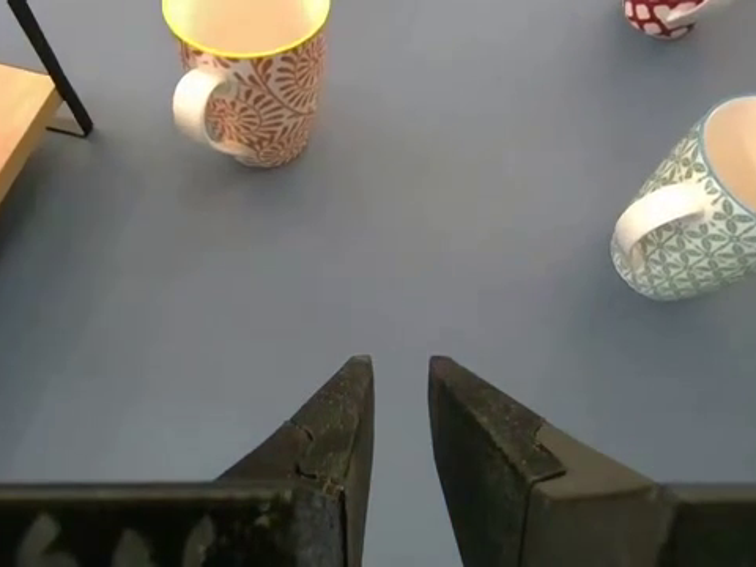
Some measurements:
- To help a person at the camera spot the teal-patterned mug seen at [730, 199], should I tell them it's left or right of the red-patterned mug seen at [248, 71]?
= right
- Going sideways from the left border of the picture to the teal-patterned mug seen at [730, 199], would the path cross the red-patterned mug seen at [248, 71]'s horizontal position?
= yes
